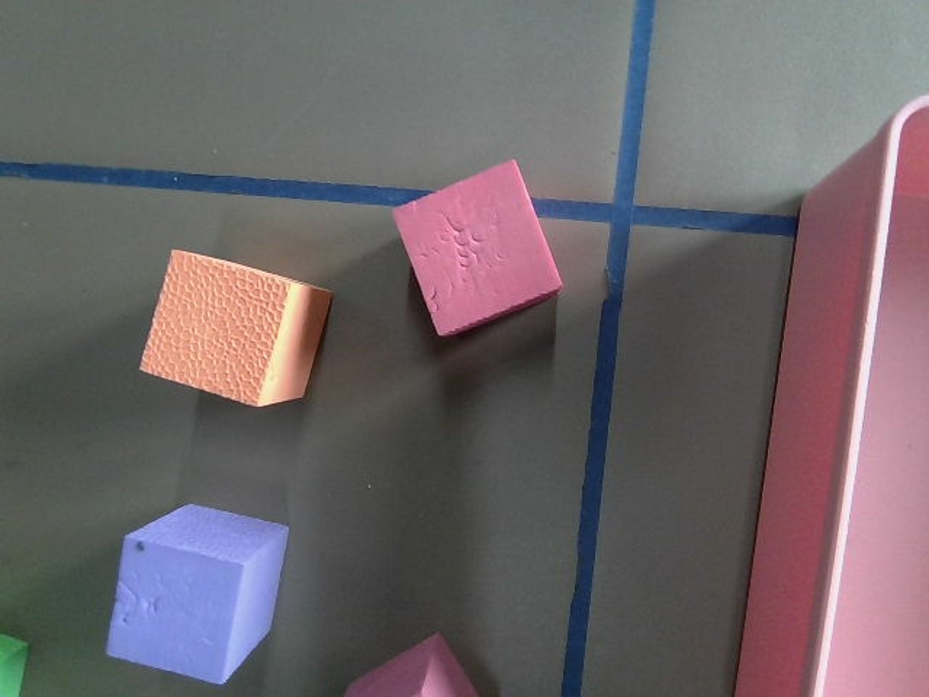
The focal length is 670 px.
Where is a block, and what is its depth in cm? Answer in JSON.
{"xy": [201, 567], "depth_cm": 31.3}
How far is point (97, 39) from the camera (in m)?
0.376
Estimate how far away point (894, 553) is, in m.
0.334
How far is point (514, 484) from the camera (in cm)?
35.6
